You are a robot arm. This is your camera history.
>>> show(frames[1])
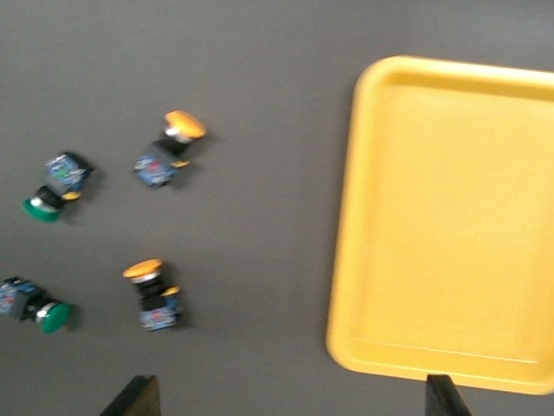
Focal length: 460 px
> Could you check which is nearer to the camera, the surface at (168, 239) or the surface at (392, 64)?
surface at (392, 64)
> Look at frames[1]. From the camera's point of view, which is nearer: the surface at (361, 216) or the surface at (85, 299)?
surface at (361, 216)
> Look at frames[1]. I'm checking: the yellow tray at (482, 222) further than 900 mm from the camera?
no
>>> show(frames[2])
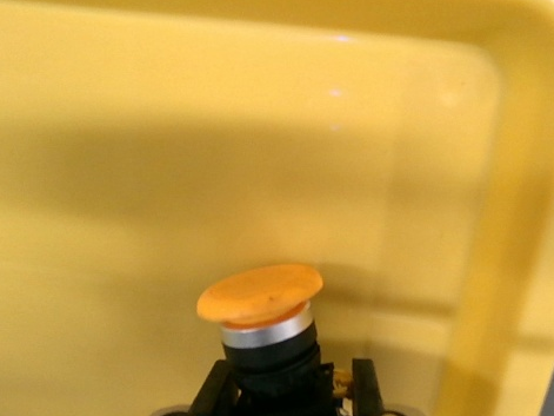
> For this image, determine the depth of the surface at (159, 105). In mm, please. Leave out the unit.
150
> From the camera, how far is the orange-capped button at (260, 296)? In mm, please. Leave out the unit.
133
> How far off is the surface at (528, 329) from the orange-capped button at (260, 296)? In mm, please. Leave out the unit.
81
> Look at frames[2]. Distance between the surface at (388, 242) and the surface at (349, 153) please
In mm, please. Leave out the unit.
33
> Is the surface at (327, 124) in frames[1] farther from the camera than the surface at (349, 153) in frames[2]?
yes
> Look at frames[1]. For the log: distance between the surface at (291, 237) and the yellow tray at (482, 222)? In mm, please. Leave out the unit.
209
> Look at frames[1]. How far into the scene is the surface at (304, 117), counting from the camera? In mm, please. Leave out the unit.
488
